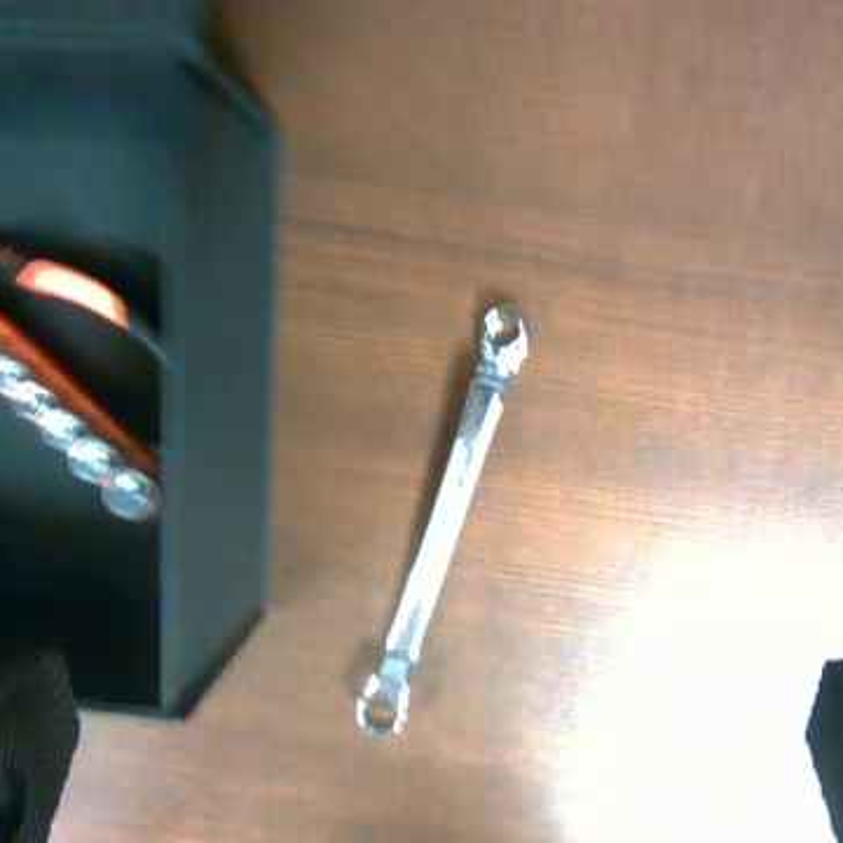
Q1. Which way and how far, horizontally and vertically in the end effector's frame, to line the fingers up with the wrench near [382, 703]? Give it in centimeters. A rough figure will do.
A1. Left 2 cm, down 15 cm

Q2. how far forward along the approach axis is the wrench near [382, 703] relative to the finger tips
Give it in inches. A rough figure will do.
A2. 6 in

